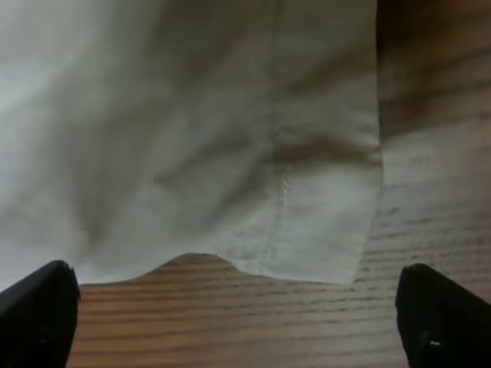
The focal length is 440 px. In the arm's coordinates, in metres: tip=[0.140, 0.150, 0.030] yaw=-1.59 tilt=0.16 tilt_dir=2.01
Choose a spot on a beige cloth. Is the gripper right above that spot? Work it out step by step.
Beige cloth: at (95, 105)
Where the gripper would land: (255, 182)
Error right in the picture ≈ -0.044 m
Error up in the picture ≈ 0.023 m
Picture right, in the arm's axes = (cos(yaw), sin(yaw)) = (cos(-1.59), sin(-1.59)) = (-0.019, -1.000)
Picture up, in the arm's axes = (-sin(yaw), cos(yaw)) = (1.000, -0.019)
Move = error right × picture right + error up × picture up = -0.044 × (-0.019, -1.000) + 0.023 × (1.000, -0.019) = (0.024, 0.044) m
Goal = tip + move = (0.140, 0.150) + (0.024, 0.044) = (0.164, 0.194) m
Length of the move = √(0.024² + 0.044²) = 0.050 m
Lined up (within 0.02 m)? 0.050 ≥ 0.02, so no
